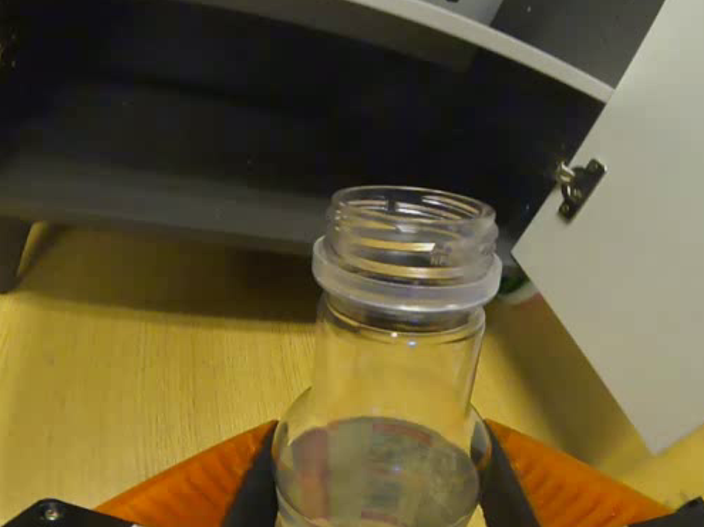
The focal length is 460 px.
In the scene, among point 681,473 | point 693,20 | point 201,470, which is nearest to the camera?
point 201,470

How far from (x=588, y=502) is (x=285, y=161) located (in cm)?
36.0

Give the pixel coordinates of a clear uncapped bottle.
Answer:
(391, 388)

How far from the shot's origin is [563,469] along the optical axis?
11.0 cm

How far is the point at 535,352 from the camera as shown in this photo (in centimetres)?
47.8

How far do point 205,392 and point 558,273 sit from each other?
0.29 metres

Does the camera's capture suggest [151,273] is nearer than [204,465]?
No

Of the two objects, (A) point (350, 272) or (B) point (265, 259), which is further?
(B) point (265, 259)

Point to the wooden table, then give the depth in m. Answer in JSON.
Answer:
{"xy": [100, 374], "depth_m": 0.294}

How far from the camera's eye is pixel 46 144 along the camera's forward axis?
287 millimetres

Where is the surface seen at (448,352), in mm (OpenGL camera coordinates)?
(22, -24, -101)

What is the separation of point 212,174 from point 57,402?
0.23m

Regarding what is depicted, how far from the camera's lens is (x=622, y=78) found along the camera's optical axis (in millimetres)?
286

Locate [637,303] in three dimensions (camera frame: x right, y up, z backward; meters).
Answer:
(0.195, -0.034, -0.268)

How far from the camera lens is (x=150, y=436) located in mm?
273

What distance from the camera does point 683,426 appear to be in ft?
0.72

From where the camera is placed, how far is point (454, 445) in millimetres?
111

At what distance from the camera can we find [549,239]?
349 millimetres
